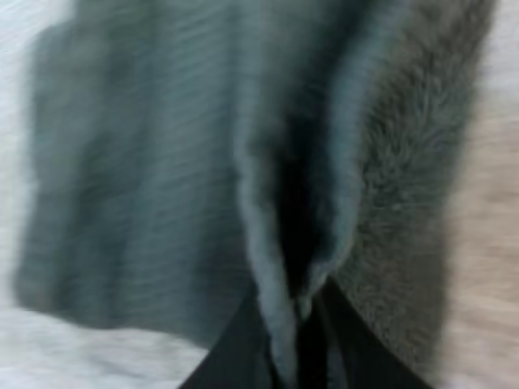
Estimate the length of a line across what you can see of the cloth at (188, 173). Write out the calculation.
True size ~ 14.1 cm
Edges: (34, 161), (446, 194)
Apparent size = sqrt((446 - 34)**2 + (194 - 161)**2) = 413 px
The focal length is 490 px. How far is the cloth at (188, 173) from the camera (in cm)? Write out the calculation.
Depth = focal length * true size / apparent size = 490 * 14.1 / 413 = 16.7 cm
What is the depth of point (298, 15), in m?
0.152
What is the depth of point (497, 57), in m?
0.143
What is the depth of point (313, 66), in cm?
15.1
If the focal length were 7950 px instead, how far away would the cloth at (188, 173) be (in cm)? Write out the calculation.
Depth = focal length * true size / apparent size = 7950 * 14.1 / 413 = 271.4 cm
